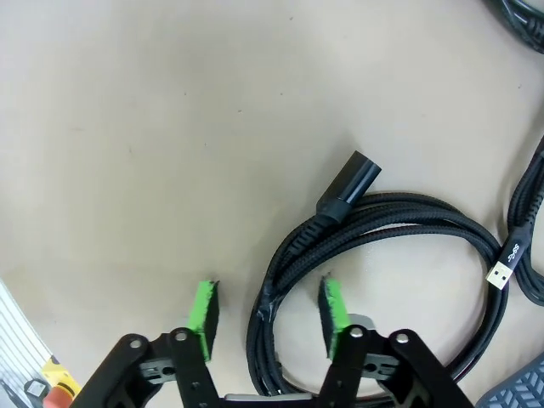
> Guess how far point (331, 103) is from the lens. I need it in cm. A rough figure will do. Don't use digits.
Thirteen centimetres.
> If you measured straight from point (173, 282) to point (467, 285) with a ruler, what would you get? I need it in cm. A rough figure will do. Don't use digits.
Eighteen centimetres.
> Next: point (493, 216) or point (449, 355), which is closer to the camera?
Point (493, 216).
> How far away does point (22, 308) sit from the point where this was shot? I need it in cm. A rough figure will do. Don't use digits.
Seventeen centimetres.
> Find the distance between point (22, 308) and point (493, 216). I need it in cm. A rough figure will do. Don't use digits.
Thirty-three centimetres.
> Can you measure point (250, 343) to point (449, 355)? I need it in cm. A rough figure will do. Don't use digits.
Fourteen centimetres.
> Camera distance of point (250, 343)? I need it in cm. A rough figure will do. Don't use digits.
Sixteen centimetres.
